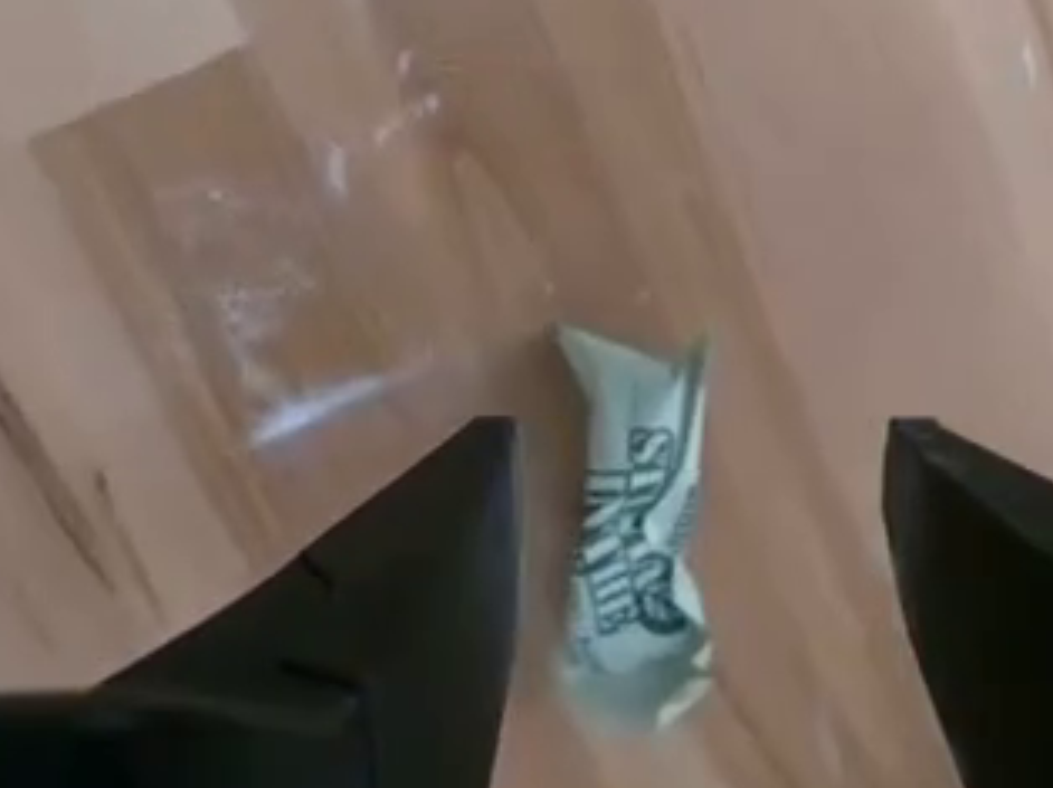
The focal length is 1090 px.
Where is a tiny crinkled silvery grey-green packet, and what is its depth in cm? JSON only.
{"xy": [638, 625], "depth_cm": 15.1}
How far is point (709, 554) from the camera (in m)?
0.159
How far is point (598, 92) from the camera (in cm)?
14.9
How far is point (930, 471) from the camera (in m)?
0.091
